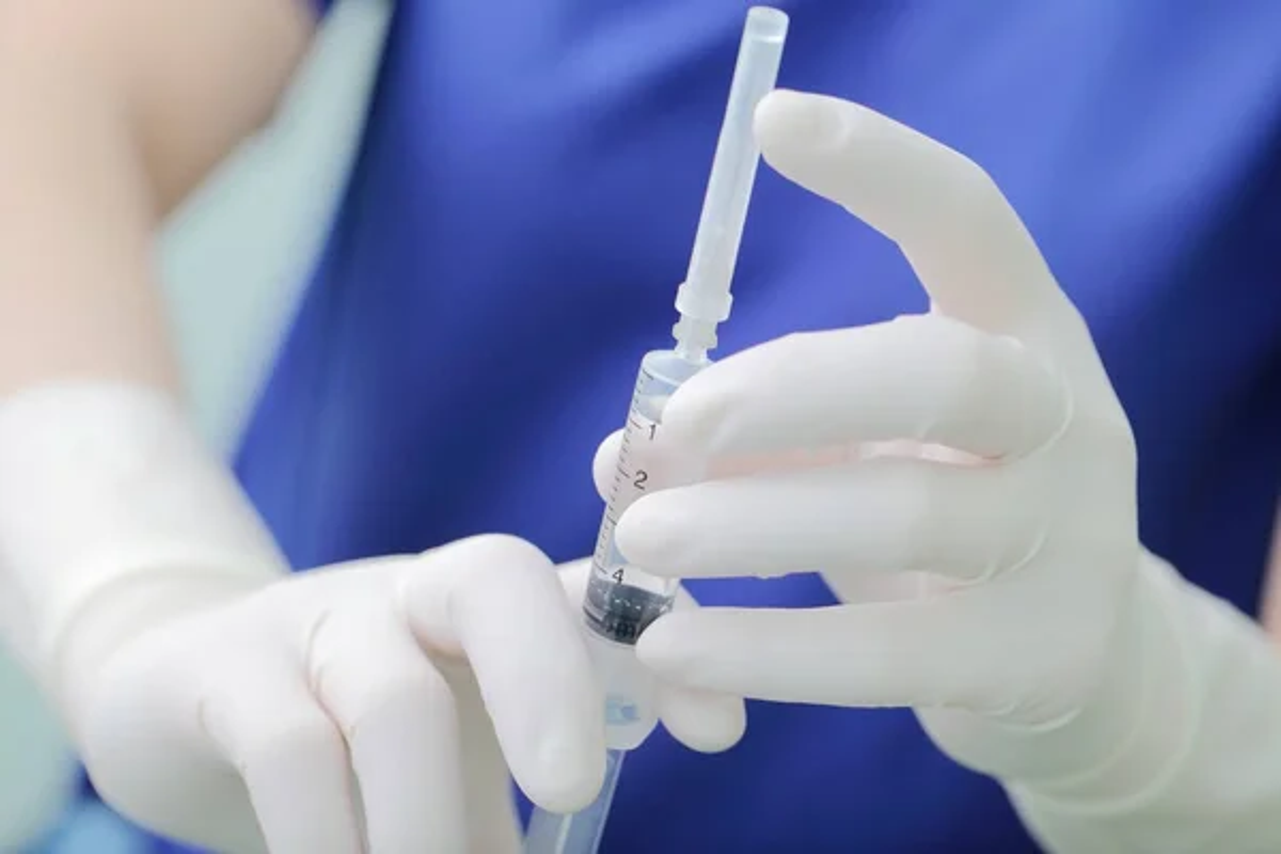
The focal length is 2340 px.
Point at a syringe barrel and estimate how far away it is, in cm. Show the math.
Position in the image: (622, 577)
Opposite edges: (613, 744), (656, 351)
Apparent size = sqrt((656 - 613)^2 + (744 - 351)^2) = 395 px
Actual size: about 6.9 cm
Distance from the camera = focal length * actual size / apparent size = 2340 * 6.9 / 395 = 40.9 cm
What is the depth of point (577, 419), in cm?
54.0
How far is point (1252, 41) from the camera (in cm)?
49.9
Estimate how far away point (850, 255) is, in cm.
51.3
